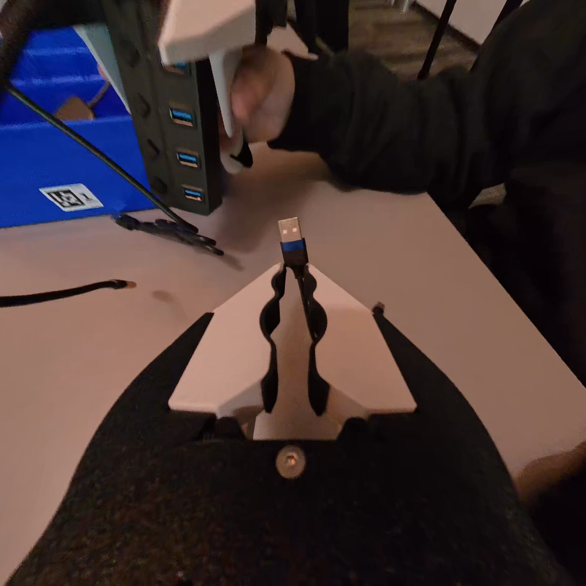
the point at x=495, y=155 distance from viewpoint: 28.2 centimeters
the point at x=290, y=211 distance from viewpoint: 29.4 centimeters
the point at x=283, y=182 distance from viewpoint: 31.7 centimeters
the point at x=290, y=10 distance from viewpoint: 127.2 centimeters
